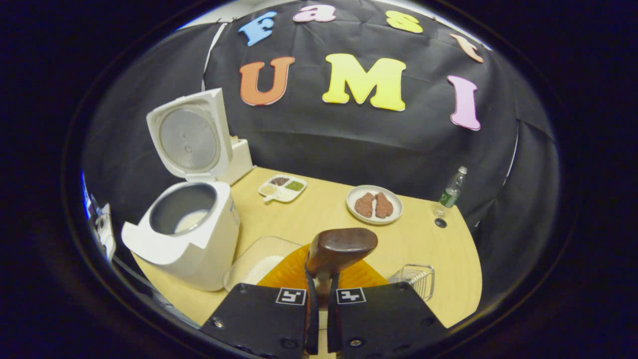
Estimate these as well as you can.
> What depth does the camera see the bench at pixel (429, 244) at in centimeters? No need to be exact.
36 cm
> What is the direct line distance between the bench at pixel (429, 244) and pixel (335, 164) in centimeters? No need to be exact.
54 cm
> Compute the depth of pixel (276, 102) in camera coordinates. In centimeters, please. No need to be exact.
65 cm
> What is the depth value of the wooden spoon at pixel (338, 248) in centimeters? No need to be exact.
7 cm
> What's the distance from my viewpoint to pixel (237, 277) in centimeters? No need to be exact.
25 cm
> Checking: how far is pixel (443, 185) from my camera right now in centimeters? No need to be exact.
63 cm
